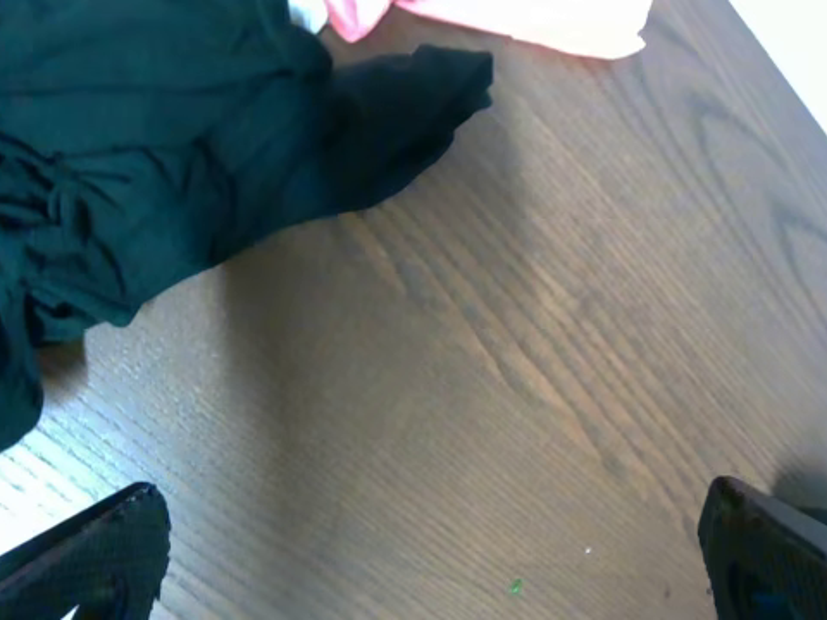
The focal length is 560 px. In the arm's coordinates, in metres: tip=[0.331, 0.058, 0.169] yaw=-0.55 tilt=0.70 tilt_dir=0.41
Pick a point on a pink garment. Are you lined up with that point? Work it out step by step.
Pink garment: pixel (593, 28)
Going straight down, the gripper lands at: (248, 416)
Error right in the image ≈ 0.191 m
Error up in the image ≈ 0.232 m
Image right, in the arm's axes = (cos(yaw), sin(yaw)) = (cos(-0.55), sin(-0.55)) = (0.853, -0.523)
Image up, in the arm's axes = (-sin(yaw), cos(yaw)) = (0.523, 0.853)
Move = error right × image right + error up × image up = 0.191 × (0.853, -0.523) + 0.232 × (0.523, 0.853) = (0.284, 0.098) m
New position = tip + move = (0.331, 0.058) + (0.284, 0.098) = (0.615, 0.156) m
Length of the move = √(0.284² + 0.098²) = 0.300 m
Lined up (within 0.02 m)? 0.300 ≥ 0.02, so no
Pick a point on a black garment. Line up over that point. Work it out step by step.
Black garment: pixel (111, 135)
Going straight down, the gripper lands at: (248, 416)
Error right in the image ≈ -0.059 m
Error up in the image ≈ 0.104 m
Image right, in the arm's axes = (cos(yaw), sin(yaw)) = (cos(-0.55), sin(-0.55)) = (0.853, -0.523)
Image up, in the arm's axes = (-sin(yaw), cos(yaw)) = (0.523, 0.853)
Move = error right × image right + error up × image up = -0.059 × (0.853, -0.523) + 0.104 × (0.523, 0.853) = (0.004, 0.120) m
New position = tip + move = (0.331, 0.058) + (0.004, 0.120) = (0.335, 0.178) m
Length of the move = √(0.004² + 0.120²) = 0.120 m
Lined up before moving (within 0.02 m)? 0.120 ≥ 0.02, so no
